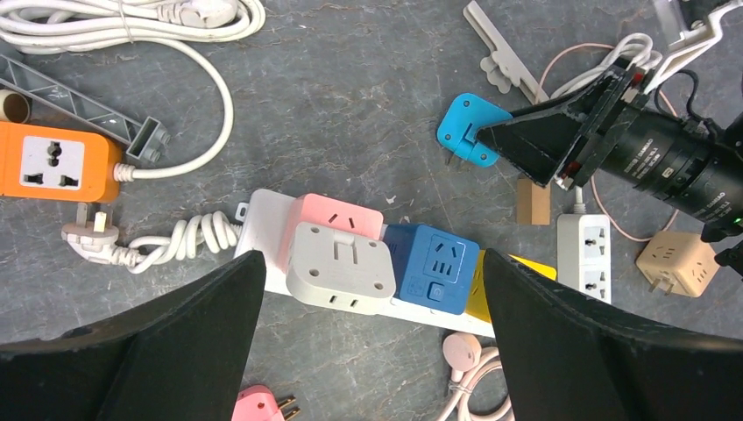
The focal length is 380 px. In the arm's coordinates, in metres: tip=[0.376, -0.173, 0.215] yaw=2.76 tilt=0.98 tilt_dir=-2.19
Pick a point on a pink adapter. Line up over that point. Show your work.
Pink adapter: at (315, 210)
Going straight down, the gripper lands at: (327, 250)
Error right in the image: about -0.002 m
Error up in the image: about 0.026 m
Image right, in the arm's axes = (cos(yaw), sin(yaw)) = (cos(2.76), sin(2.76)) = (-0.928, 0.372)
Image up, in the arm's axes = (-sin(yaw), cos(yaw)) = (-0.372, -0.928)
Move = error right * image right + error up * image up = -0.002 * (-0.928, 0.372) + 0.026 * (-0.372, -0.928) = (-0.008, -0.025) m
Goal = tip + move = (0.376, -0.173) + (-0.008, -0.025) = (0.368, -0.198) m
Length of the move = sqrt((-0.008)^2 + (-0.025)^2) = 0.026 m
Lined up before moving (within 0.02 m)? 0.026 >= 0.02, so no
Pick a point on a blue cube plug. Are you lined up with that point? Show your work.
Blue cube plug: at (435, 256)
Going straight down, the gripper lands at: (327, 250)
Error right in the image: about 0.088 m
Error up in the image: about -0.008 m
Image right, in the arm's axes = (cos(yaw), sin(yaw)) = (cos(2.76), sin(2.76)) = (-0.928, 0.372)
Image up, in the arm's axes = (-sin(yaw), cos(yaw)) = (-0.372, -0.928)
Move = error right * image right + error up * image up = 0.088 * (-0.928, 0.372) + (-0.008) * (-0.372, -0.928) = (-0.079, 0.040) m
Goal = tip + move = (0.376, -0.173) + (-0.079, 0.040) = (0.297, -0.133) m
Length of the move = sqrt((-0.079)^2 + 0.040^2) = 0.089 m
Lined up (within 0.02 m)? 0.089 >= 0.02, so no
